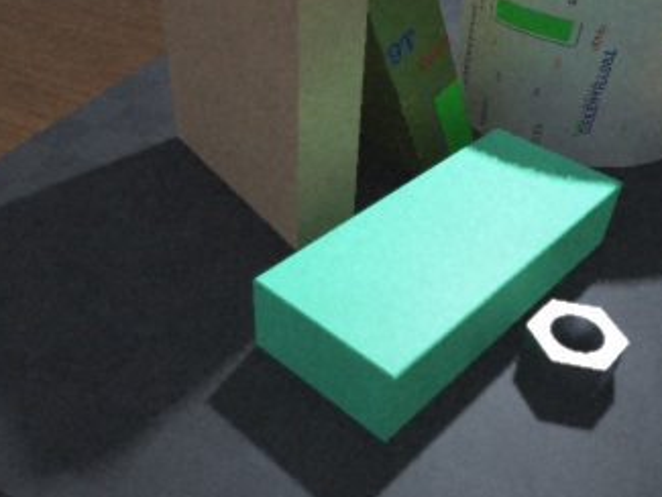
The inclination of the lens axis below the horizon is 39 deg.
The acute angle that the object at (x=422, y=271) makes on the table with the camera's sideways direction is 47 deg.
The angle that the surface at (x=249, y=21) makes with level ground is 90 deg.
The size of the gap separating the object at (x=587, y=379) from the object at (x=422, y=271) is 10mm.
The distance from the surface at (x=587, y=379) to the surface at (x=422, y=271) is 72mm.
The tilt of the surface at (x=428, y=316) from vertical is 90 deg.
